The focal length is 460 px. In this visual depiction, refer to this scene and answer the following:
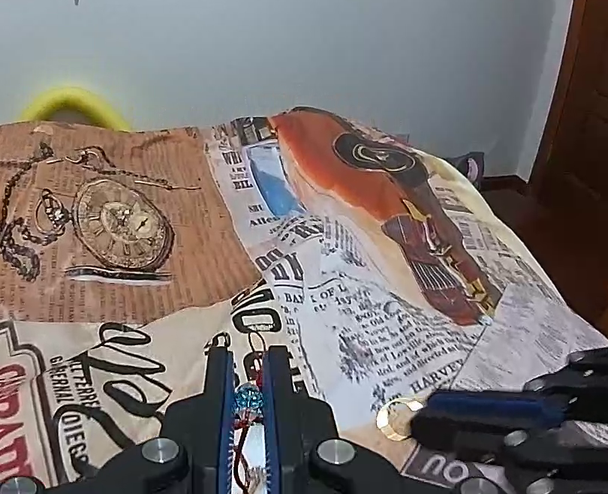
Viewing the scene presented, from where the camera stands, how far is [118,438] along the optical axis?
0.263 meters

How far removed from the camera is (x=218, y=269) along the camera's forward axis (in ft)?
1.785

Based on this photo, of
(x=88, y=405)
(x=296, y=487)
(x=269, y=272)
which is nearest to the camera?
(x=296, y=487)

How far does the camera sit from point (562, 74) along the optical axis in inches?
71.93

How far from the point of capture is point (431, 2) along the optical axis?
1495 millimetres

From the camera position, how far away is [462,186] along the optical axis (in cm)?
73.7

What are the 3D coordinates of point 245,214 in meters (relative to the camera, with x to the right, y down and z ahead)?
(-0.083, -0.046, 0.648)

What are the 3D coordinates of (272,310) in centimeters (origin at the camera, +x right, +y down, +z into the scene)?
(-2.6, 5.4, 38.9)

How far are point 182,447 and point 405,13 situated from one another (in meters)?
1.697

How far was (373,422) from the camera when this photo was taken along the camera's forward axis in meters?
0.314

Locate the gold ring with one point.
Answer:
(397, 415)

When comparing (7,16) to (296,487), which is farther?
(7,16)

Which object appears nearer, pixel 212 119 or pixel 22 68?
pixel 22 68

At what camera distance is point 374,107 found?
165.0cm

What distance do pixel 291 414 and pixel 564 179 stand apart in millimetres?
2255

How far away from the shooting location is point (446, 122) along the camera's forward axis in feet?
6.041

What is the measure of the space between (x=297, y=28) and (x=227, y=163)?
83.7 centimetres

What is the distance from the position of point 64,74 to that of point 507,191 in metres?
2.065
